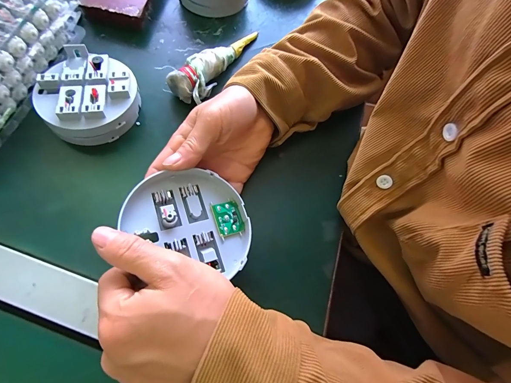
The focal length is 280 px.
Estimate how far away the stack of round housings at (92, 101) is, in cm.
30.8
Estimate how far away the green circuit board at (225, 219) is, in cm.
24.7
